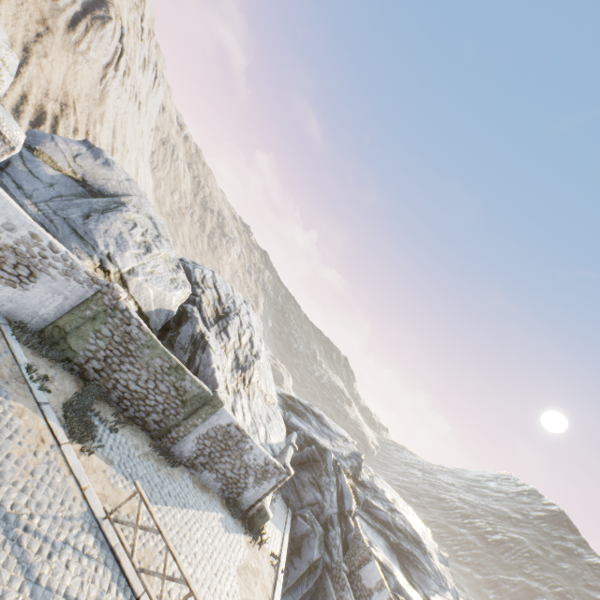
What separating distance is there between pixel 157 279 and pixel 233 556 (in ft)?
41.2

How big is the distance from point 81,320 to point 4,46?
1102 centimetres

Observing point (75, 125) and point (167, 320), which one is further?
point (75, 125)

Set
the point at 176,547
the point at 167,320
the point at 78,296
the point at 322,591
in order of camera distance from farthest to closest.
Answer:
the point at 322,591 → the point at 167,320 → the point at 78,296 → the point at 176,547

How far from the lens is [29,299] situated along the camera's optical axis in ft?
34.0

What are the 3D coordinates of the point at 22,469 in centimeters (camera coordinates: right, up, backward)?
(-681, -416, -738)

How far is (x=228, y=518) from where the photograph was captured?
14.0 m

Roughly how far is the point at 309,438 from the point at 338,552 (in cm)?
827

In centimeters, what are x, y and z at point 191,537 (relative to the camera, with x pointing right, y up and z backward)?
(-396, -870, -1098)

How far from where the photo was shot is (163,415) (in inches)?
510

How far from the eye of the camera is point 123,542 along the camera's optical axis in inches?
320

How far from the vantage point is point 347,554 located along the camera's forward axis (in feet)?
72.7

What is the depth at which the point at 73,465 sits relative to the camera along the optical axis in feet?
28.3

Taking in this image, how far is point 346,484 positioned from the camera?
2508 cm

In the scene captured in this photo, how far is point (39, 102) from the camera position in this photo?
2270 cm

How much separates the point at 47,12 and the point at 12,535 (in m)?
35.7

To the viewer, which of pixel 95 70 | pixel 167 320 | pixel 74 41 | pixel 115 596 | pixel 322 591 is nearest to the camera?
pixel 115 596

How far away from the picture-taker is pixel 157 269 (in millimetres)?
14938

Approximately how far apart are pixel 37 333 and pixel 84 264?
2.94m

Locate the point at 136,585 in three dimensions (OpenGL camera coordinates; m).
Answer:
(-4.28, -7.47, -7.86)

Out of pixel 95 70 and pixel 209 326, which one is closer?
pixel 209 326

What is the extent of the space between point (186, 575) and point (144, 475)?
4193 millimetres

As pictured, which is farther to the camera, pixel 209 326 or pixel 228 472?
pixel 209 326
